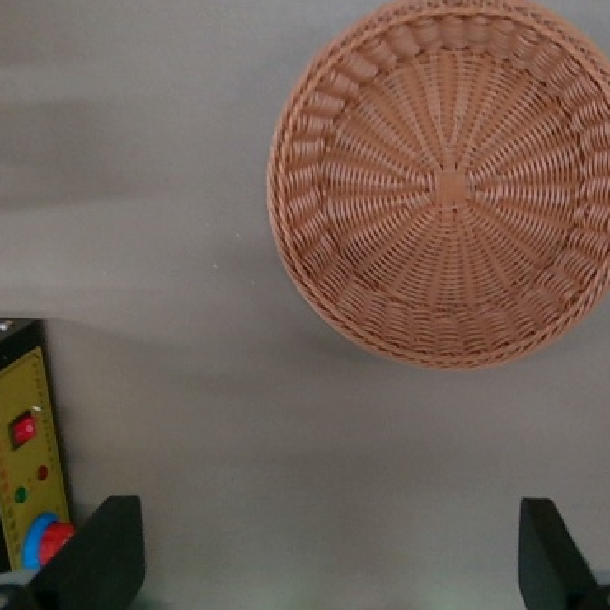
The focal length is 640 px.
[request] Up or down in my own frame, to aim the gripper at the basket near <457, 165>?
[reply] up
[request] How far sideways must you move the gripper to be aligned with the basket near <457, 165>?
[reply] right by 0.075 metres
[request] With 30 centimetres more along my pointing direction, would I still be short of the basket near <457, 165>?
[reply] yes
